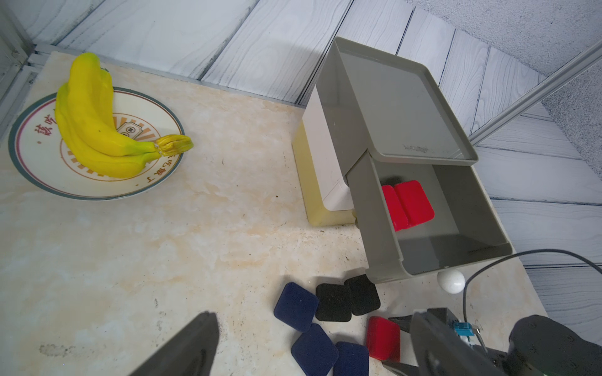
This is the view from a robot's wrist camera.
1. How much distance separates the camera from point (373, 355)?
33.7 centimetres
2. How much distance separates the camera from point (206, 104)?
43.3 centimetres
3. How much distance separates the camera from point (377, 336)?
34.6 centimetres
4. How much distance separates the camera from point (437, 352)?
7.0 centimetres
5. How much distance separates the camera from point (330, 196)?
33.1 centimetres
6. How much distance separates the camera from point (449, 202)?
33.0 centimetres
